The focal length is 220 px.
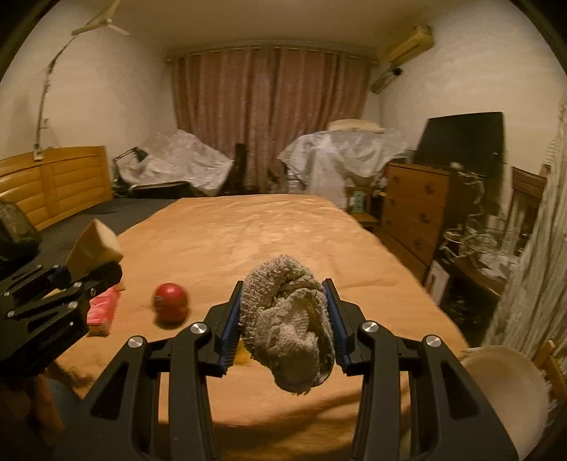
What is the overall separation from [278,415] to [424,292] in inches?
16.31

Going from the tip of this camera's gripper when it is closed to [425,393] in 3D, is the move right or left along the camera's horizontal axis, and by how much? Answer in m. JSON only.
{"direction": "right", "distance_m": 0.044}

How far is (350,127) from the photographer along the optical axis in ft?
7.186

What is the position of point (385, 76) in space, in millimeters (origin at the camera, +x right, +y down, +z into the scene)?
(1237, -1974, 1986)

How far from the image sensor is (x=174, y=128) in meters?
2.430

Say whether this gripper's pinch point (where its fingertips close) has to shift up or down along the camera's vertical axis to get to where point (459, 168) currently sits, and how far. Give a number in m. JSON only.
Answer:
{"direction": "up", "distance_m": 0.417}

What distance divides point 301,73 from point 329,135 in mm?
1041

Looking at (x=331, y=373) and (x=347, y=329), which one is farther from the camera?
(x=331, y=373)

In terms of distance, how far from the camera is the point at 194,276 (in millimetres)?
522

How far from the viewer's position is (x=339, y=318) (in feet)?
0.282

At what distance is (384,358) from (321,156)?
2096 millimetres

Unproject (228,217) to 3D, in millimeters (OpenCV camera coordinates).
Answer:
(-282, -77, 1034)

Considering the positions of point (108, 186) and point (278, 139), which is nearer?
point (108, 186)

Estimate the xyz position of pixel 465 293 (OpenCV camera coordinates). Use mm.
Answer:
(819, 271, 715)

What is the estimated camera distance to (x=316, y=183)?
2023 mm

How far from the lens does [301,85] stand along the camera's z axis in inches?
89.64

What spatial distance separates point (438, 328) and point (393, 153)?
6.337ft

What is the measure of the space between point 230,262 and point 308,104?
249.6 cm

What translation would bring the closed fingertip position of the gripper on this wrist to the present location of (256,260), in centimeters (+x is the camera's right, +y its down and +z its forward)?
(-8.8, 4.0, 48.7)

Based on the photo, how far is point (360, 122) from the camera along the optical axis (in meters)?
2.218

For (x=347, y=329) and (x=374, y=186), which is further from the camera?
(x=374, y=186)

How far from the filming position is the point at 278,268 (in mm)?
102

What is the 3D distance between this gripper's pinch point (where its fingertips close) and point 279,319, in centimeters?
4.0

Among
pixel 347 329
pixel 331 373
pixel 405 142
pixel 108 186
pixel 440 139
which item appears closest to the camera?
pixel 347 329

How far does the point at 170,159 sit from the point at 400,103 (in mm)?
2650

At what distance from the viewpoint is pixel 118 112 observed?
1477 mm

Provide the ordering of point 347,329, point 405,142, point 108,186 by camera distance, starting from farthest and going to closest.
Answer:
point 405,142
point 108,186
point 347,329
